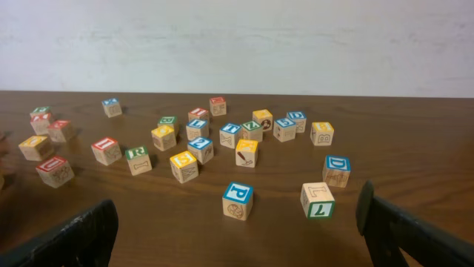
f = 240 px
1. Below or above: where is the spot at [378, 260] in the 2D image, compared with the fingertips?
In the 2D image, the spot at [378, 260] is below the fingertips.
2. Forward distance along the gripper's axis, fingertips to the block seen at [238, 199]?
Looks like 15.3 centimeters.
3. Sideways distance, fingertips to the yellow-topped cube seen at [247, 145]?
Probably 1.8 centimeters right.
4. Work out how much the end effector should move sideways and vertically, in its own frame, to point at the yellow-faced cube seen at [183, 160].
Move 7.5 centimeters left and 10.9 centimeters down.
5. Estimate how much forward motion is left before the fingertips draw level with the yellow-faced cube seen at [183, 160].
Roughly 22.6 centimeters ahead of the tips.
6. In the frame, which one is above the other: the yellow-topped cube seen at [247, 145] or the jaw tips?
The yellow-topped cube seen at [247, 145] appears above the jaw tips in the frame.
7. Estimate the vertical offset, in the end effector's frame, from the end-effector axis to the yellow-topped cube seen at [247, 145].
The gripper should go 10.1 centimeters down.
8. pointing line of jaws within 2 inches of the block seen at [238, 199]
No
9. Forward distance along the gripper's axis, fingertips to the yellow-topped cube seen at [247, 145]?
Close to 25.7 centimeters.
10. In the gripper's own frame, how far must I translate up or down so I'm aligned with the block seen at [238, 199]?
Go 11.7 centimeters down.
